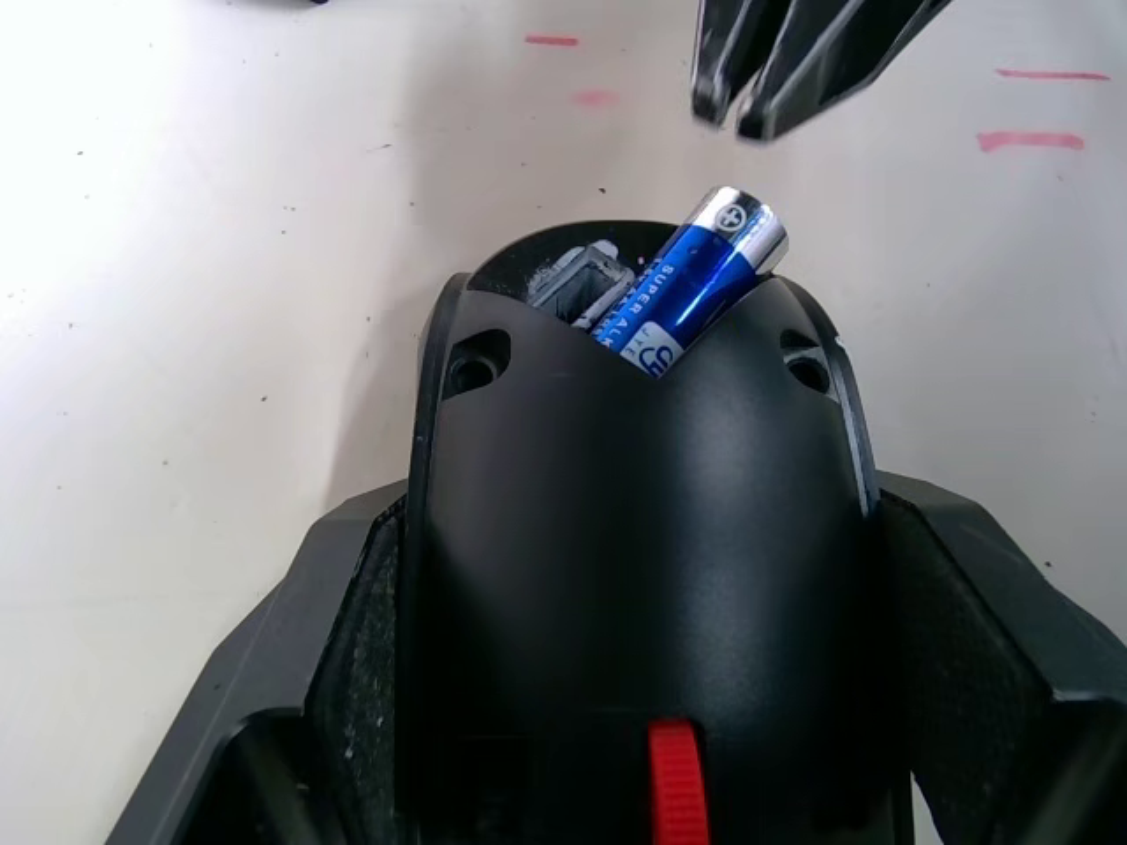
the battery located at (729, 242) real width ... 1.2 cm
measured depth of the battery located at (729, 242) ... 8.9 cm
the battery located at (729, 242) longest dimension ... 2.8 cm
